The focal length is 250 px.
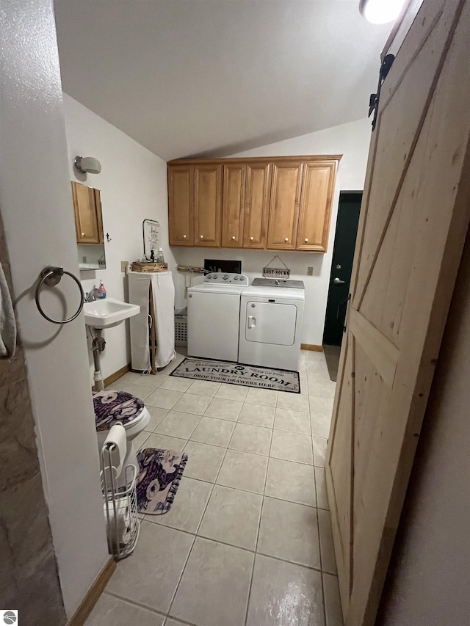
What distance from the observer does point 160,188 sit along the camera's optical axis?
310 centimetres

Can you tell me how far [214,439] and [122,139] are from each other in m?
2.78

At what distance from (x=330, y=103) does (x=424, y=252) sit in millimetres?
2606

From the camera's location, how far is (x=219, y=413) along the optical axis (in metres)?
2.12

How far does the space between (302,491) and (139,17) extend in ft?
8.92

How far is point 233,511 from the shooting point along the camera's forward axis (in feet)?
4.36

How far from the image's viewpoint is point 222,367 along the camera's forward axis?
116 inches

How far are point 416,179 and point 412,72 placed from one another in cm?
38

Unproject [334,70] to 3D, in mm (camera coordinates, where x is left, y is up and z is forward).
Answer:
(-761, 1853, 1936)

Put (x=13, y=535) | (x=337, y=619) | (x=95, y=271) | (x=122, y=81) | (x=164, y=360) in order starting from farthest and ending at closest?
(x=164, y=360) > (x=95, y=271) > (x=122, y=81) > (x=337, y=619) > (x=13, y=535)

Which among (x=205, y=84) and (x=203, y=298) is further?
(x=203, y=298)

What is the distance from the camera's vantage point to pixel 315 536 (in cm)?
123

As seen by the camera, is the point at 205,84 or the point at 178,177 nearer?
the point at 205,84

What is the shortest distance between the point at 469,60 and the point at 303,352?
3.23 meters

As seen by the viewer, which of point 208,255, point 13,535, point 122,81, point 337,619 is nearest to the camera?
point 13,535

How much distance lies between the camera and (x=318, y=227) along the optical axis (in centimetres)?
294

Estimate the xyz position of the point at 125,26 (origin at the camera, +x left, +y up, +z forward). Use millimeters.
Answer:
(585, 1530, 1349)

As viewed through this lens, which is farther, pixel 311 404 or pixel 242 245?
pixel 242 245

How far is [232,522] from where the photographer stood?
1274 millimetres

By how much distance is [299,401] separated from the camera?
2361 mm

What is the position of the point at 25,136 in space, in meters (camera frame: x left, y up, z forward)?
(0.48, 0.40, 0.58)

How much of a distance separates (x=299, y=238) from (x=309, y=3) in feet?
6.11

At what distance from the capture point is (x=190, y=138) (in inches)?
105
